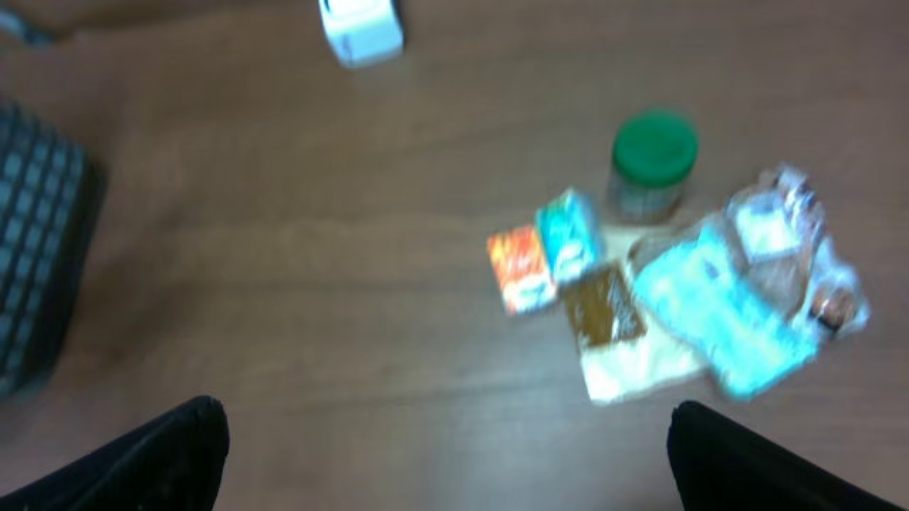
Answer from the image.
### how much to nudge the hand left or right for the teal packet at pixel (565,219)
Report lengths in mm. No need to be exact.
Just about 103mm to the right.

### Would the light blue pouch at pixel (705,303) remain out ahead of the end effector after it moves 350mm forward?
no

### State whether the light blue pouch at pixel (705,303) appears left or right of the gripper.
Right!

### How much further along its pointing direction must the tool tip go to reach the level of the teal packet at pixel (565,219) in mm? No need to be exact.
Still 324mm.

